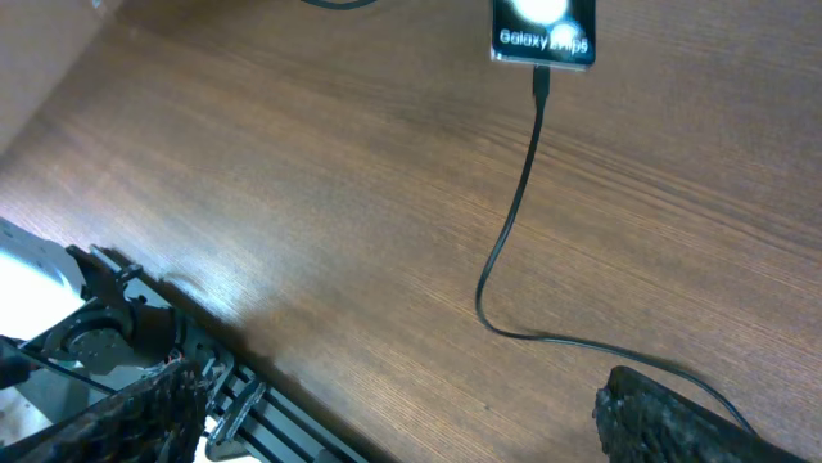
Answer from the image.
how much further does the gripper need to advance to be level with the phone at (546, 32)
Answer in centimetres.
22.1 cm
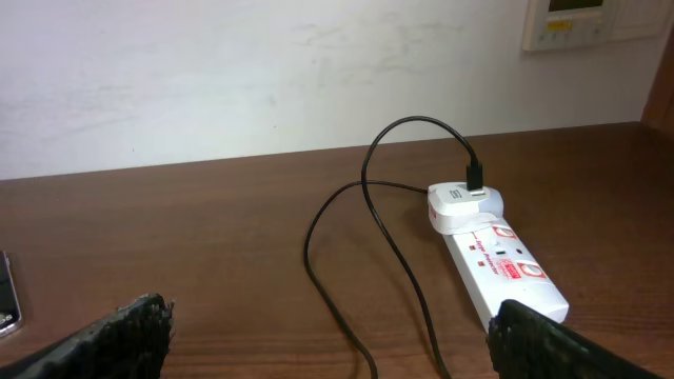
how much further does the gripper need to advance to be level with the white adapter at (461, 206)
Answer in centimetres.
22.8 cm
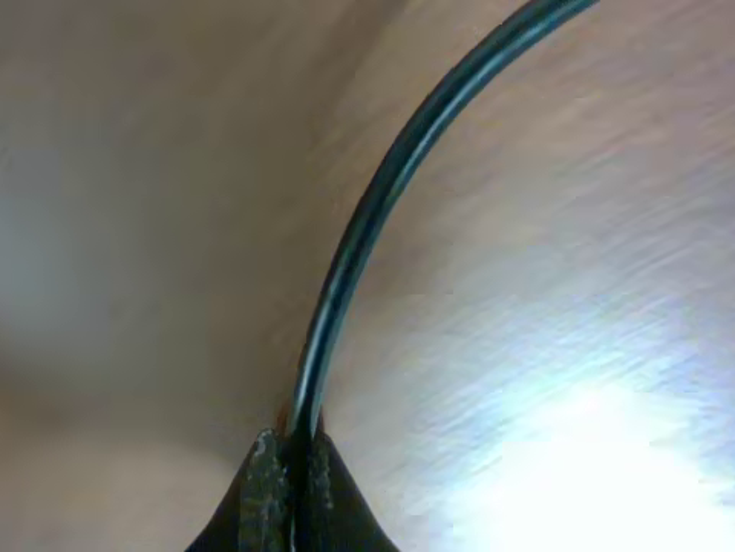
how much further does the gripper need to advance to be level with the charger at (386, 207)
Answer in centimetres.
0.8 cm
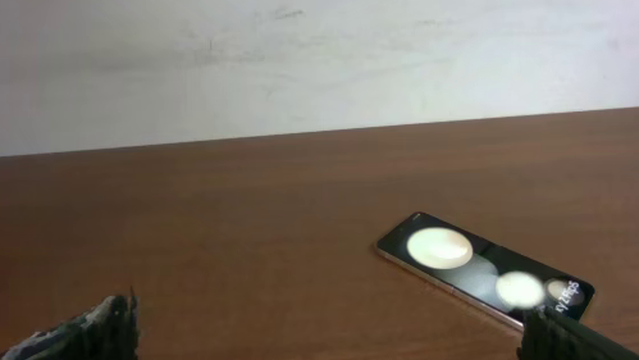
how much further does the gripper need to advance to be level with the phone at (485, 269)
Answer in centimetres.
20.3 cm
